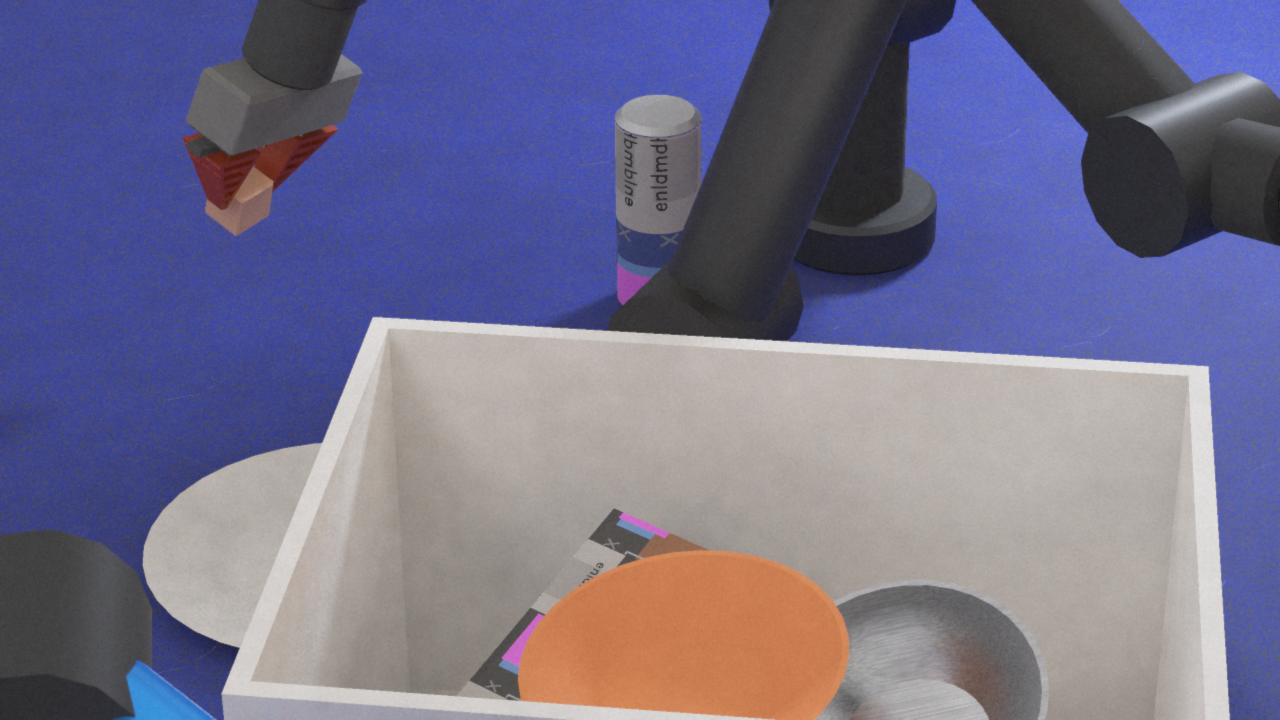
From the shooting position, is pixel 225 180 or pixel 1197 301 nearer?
pixel 225 180

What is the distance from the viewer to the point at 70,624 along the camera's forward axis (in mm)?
932

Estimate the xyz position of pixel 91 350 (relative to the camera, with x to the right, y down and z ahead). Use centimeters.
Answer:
(-33.9, -0.6, 187.0)

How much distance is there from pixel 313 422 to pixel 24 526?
0.19 m

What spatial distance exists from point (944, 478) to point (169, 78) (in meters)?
0.92

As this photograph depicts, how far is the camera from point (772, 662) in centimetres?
132.0

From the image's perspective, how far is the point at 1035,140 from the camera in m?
2.10

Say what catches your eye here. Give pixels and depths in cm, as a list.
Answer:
- can [653,184]: 184.3 cm

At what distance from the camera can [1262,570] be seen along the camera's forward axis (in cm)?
165.9

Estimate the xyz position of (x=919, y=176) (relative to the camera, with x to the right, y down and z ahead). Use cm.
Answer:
(18.3, -12.0, 198.3)

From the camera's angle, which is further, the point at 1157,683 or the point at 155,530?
the point at 155,530

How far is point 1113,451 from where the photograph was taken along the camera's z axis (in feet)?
4.73

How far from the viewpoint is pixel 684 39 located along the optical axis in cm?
224.7

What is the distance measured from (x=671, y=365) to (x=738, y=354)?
0.03 meters

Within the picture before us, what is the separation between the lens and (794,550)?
1.50 meters

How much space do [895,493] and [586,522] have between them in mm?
155

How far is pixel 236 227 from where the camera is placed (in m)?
1.81
